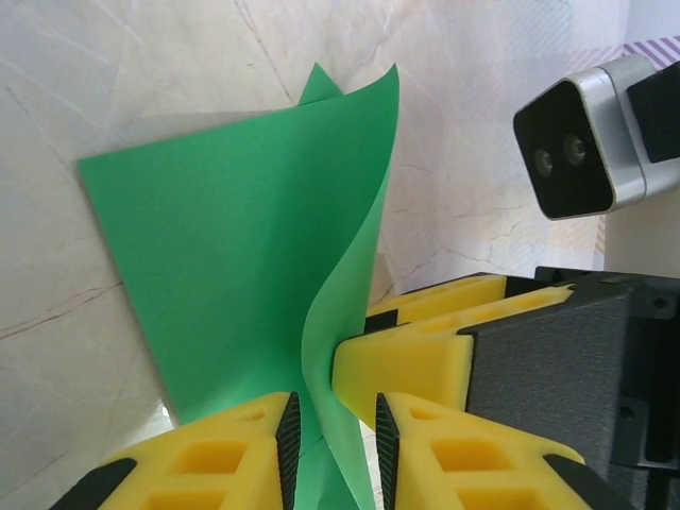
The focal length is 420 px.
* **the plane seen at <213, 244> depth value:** 9.6 cm
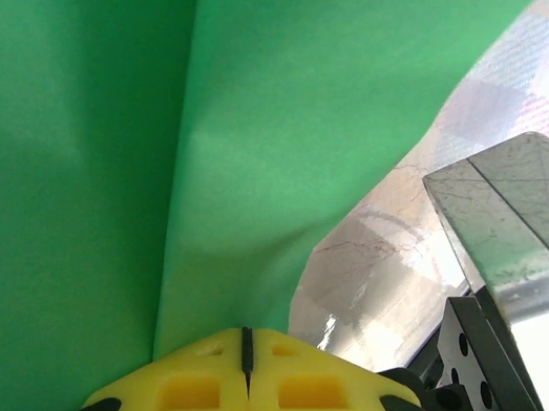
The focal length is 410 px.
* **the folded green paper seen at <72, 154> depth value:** 4.7 cm
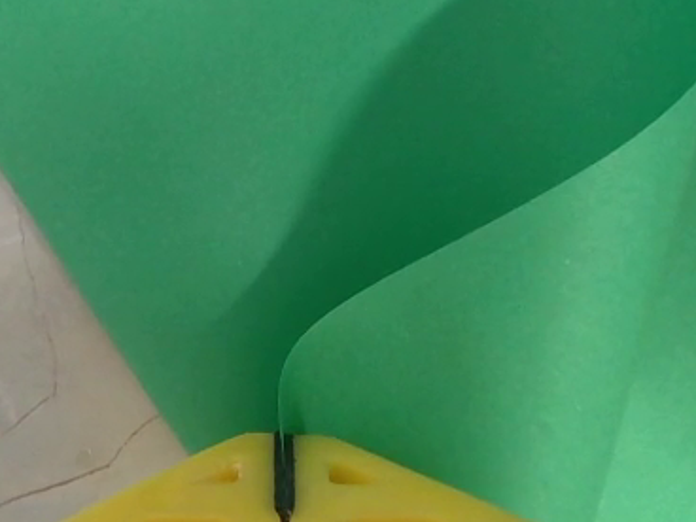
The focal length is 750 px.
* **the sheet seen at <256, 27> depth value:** 9.0 cm
